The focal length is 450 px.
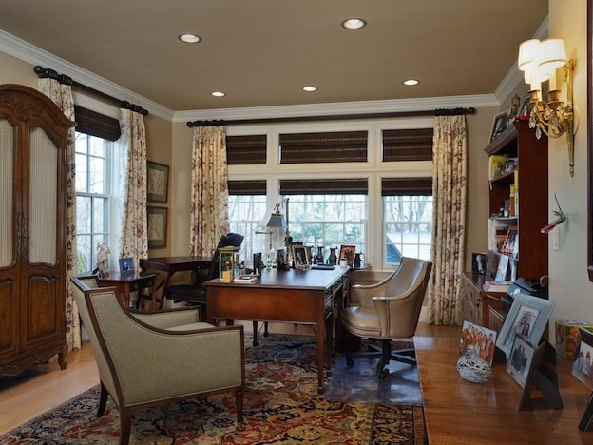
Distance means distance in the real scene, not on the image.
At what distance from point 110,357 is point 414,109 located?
4.47 m

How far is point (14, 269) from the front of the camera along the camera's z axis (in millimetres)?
3367

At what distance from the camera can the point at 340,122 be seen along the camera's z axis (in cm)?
580

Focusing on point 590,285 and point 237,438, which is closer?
point 590,285

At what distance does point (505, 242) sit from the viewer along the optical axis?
379 cm

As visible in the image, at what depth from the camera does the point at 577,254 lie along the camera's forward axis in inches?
77.1

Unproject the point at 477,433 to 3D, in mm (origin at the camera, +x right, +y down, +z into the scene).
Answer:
(475, 552, 1187)

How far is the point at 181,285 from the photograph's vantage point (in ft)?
15.9

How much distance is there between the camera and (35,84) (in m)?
4.04

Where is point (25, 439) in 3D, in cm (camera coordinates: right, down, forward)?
(-155, 124, 258)

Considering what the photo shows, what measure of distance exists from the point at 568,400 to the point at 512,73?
385 cm

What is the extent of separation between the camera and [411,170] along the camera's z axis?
18.4 feet

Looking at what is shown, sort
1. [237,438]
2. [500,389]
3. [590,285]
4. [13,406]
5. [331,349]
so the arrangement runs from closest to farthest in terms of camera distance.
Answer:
[500,389] → [590,285] → [237,438] → [13,406] → [331,349]

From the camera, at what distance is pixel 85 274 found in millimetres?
4695

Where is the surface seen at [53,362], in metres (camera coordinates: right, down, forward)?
(-2.13, 1.23, 3.97)

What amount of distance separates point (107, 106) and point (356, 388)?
3.91m

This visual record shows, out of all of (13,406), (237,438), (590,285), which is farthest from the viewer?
(13,406)

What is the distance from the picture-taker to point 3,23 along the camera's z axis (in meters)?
3.46

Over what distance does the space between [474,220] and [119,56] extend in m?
4.27

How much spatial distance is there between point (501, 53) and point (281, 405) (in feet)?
11.3

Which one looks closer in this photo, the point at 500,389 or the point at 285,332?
the point at 500,389

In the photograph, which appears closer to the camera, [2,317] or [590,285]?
[590,285]

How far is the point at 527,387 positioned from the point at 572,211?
1.02 metres
